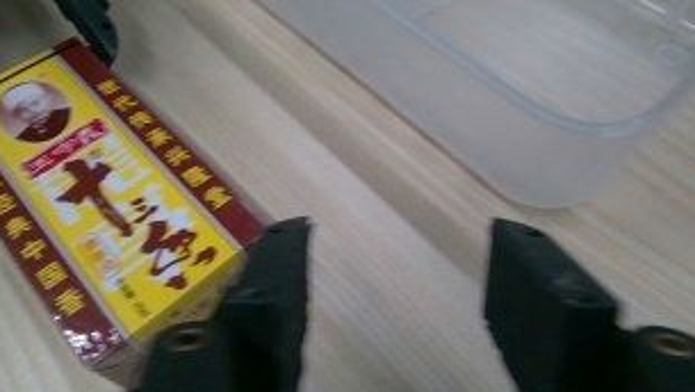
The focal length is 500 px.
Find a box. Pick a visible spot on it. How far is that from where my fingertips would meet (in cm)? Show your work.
Where the fingertips would meet: at (389, 247), depth: about 11.2 cm
Box: at (128, 229), depth: about 14.0 cm
Forward = object depth - fingertip depth = 14.0 - 11.2 = 2.8 cm
Right of the fingertips: about -7.1 cm
Down from the fingertips: about -0.4 cm
Distance = sqrt(forward^2 + right^2 + down^2) = sqrt(2.8^2 + (-7.1)^2 + (-0.4)^2) = 7.6 cm
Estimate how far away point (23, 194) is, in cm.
14.7
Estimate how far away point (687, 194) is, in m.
0.17
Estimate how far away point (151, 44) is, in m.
0.22
